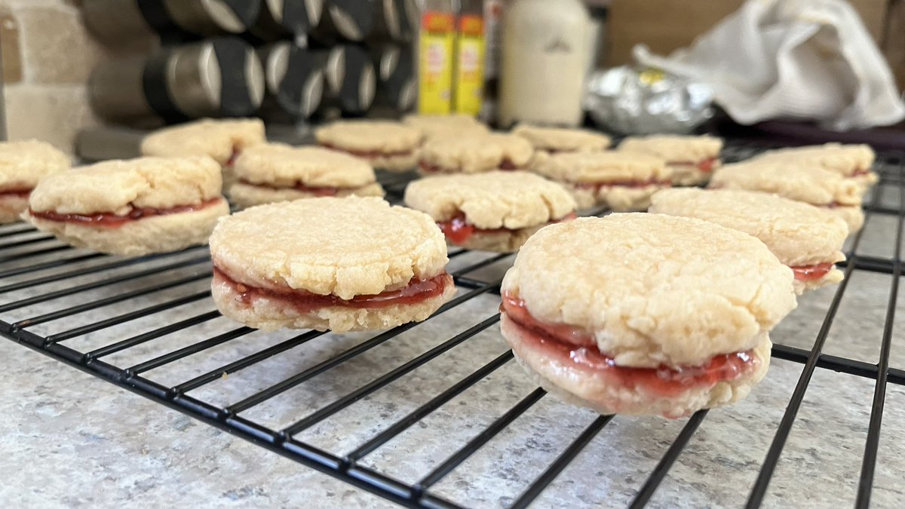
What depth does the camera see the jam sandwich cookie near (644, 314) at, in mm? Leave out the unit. 230
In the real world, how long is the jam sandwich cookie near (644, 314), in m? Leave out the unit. 0.063
